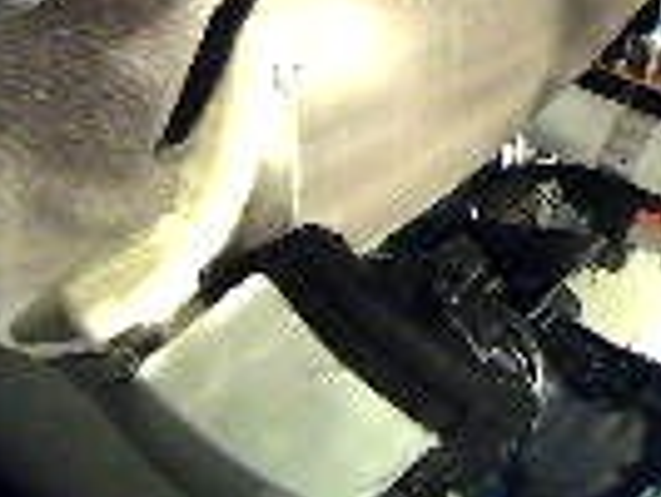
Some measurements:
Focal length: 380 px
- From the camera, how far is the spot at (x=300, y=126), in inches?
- 6.8 in or so.
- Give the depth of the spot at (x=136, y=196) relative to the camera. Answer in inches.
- Roughly 6.4 in.
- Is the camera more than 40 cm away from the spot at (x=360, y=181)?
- no
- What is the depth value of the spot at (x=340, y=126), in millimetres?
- Close to 184 mm.
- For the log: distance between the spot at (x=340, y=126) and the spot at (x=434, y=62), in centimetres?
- It comes to 6.2 cm.
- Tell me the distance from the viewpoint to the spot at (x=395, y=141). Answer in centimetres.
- Looks like 21.2 cm.
